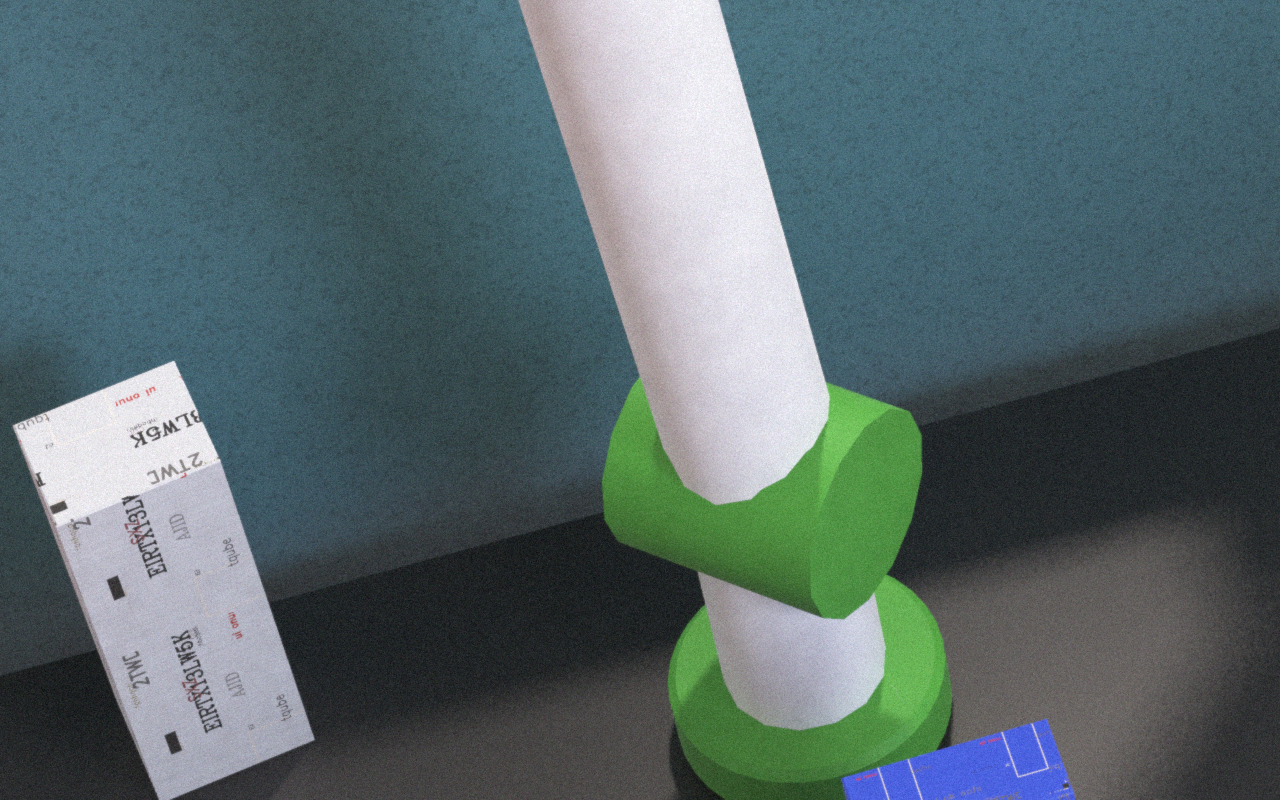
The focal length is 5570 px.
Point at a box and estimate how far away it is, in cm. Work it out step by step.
Position in the image: (165, 580)
Endpoints: (84, 613), (250, 550)
Apparent span = √((250 - 84)² + (613 - 550)²) = 178 px
Actual span ≈ 7.6 cm
Distance = focal length × actual span / apparent span = 5570 × 7.6 / 178 = 237.8 cm
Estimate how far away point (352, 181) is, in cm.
245.7
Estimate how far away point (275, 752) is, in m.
2.51
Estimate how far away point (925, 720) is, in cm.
243.1
